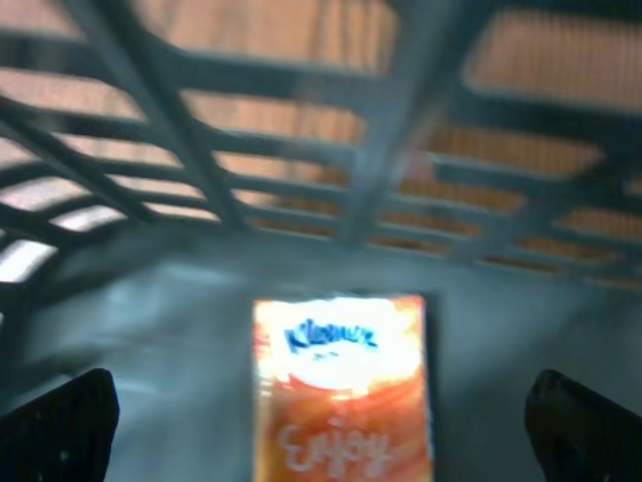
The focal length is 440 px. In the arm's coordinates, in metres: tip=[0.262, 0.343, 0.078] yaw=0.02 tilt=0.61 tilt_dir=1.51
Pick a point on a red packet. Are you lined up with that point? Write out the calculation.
Red packet: pixel (340, 390)
Spot straight below the gripper: (311, 374)
Offset right in the picture ≈ 0.009 m
Offset up in the picture ≈ -0.004 m
Picture right, in the arm's axes = (cos(yaw), sin(yaw)) = (cos(0.02), sin(0.02)) = (1.000, 0.020)
Picture up, in the arm's axes = (-sin(yaw), cos(yaw)) = (-0.020, 1.000)
Move = offset right × picture right + offset up × picture up = 0.009 × (1.000, 0.020) + (-0.004) × (-0.020, 1.000) = (0.009, -0.004) m
Goal = tip + move = (0.262, 0.343) + (0.009, -0.004) = (0.271, 0.339) m
Distance to move = √(0.009² + (-0.004)²) = 0.010 m
Lined up (within 0.02 m)? 0.010 < 0.02, so yes
